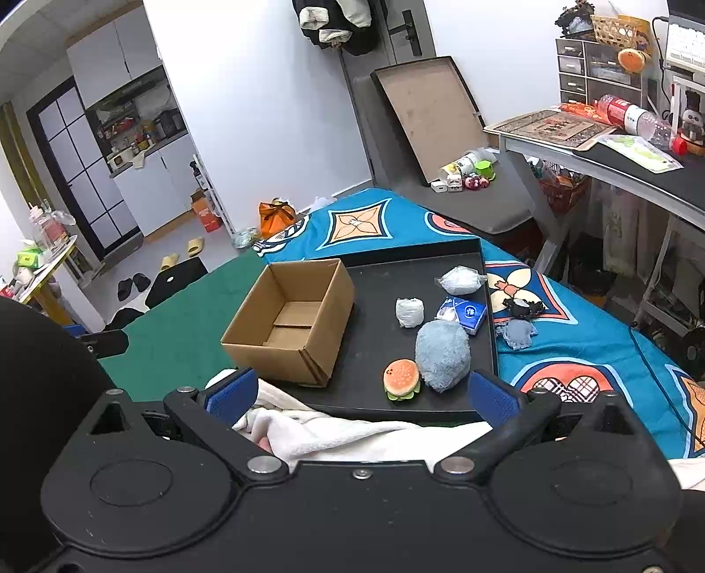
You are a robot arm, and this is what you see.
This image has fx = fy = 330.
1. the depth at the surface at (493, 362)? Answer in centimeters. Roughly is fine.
44 cm
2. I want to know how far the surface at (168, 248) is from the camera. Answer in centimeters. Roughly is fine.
227 cm
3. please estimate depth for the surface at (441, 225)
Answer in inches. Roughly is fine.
28 in
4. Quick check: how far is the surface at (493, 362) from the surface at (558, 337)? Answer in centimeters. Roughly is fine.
12 cm
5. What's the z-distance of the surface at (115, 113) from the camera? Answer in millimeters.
2055 mm
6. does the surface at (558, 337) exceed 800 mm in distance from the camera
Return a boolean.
false
